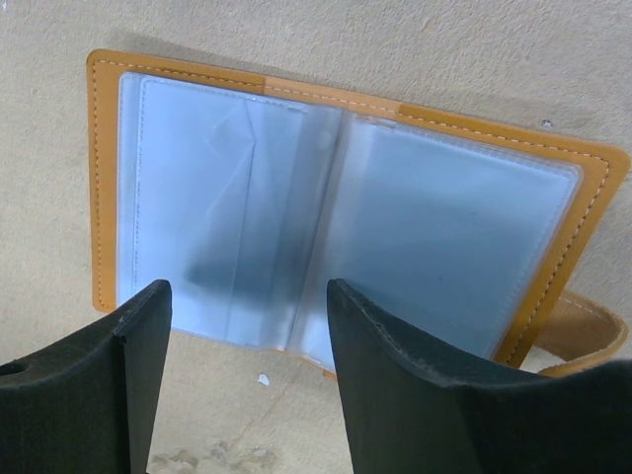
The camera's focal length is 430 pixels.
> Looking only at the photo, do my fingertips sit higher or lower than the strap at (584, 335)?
Higher.
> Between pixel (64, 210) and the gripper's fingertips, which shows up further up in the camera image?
Pixel (64, 210).
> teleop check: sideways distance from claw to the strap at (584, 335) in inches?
4.2 in right.
